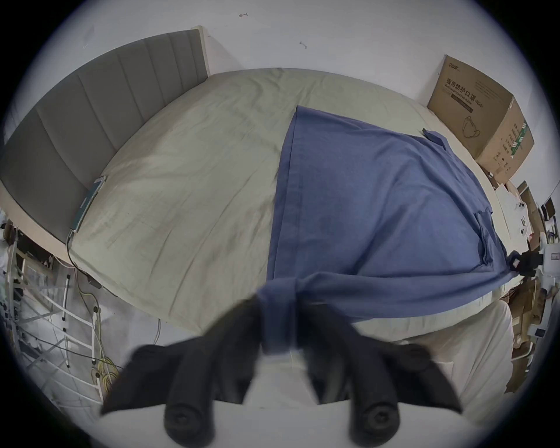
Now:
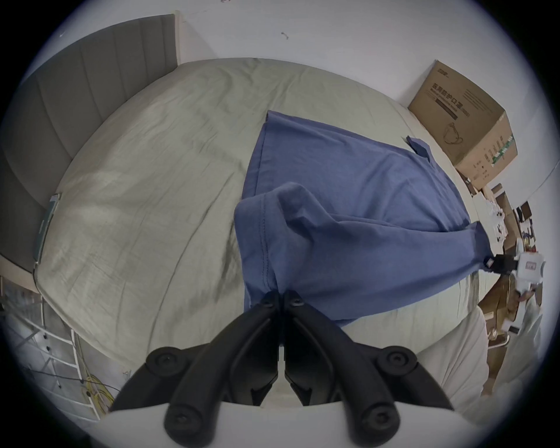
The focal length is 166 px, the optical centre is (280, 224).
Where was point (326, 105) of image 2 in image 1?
[346, 104]
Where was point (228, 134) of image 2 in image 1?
[263, 127]
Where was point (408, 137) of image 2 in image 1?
[423, 130]
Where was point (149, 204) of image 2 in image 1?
[198, 175]
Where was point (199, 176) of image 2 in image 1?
[242, 155]
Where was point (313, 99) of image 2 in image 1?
[334, 99]
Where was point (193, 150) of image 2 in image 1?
[235, 139]
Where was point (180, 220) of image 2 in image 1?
[226, 184]
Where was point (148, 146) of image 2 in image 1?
[194, 137]
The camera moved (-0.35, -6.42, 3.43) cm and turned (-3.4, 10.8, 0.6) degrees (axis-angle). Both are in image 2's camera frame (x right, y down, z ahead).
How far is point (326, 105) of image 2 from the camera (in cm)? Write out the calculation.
Same point in image 1: (346, 104)
Lens distortion: too large to triangulate
Depth by eye ≈ 36.0 cm
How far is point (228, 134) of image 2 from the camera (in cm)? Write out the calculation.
Same point in image 1: (263, 127)
Lens distortion: too large to triangulate
Depth by eye ≈ 24.3 cm
